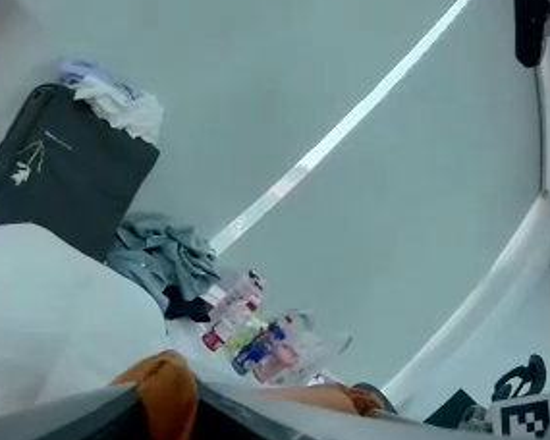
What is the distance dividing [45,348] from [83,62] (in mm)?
615

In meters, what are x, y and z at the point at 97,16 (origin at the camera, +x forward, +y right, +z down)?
(0.514, -0.359, -0.486)

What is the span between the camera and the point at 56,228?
484mm

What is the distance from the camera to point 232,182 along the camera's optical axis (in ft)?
2.996

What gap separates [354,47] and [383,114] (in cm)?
26.0

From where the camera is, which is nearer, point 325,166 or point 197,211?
point 197,211

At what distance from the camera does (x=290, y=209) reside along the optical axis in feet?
3.416

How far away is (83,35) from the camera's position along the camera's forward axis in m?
0.515

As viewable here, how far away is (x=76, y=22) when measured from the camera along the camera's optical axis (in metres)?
0.492

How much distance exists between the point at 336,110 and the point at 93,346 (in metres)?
0.957

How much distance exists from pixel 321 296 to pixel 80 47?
1.247 m

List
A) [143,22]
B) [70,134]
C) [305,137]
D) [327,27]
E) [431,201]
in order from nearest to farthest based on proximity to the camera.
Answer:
[70,134]
[143,22]
[327,27]
[305,137]
[431,201]

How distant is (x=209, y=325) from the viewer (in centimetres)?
94.9

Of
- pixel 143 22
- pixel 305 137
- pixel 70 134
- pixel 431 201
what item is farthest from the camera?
pixel 431 201

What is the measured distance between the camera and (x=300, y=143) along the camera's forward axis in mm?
970

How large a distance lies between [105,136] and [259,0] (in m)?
0.537

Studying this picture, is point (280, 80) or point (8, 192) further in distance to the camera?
point (280, 80)

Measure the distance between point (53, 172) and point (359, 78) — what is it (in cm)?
94.5

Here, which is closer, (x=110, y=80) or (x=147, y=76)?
(x=110, y=80)

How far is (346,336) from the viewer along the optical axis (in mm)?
1248

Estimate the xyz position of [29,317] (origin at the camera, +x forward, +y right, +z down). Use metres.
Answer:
(0.302, -0.341, 0.142)

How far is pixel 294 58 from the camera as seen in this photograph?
821 millimetres

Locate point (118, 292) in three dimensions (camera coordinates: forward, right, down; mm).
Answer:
(466, -277, 133)
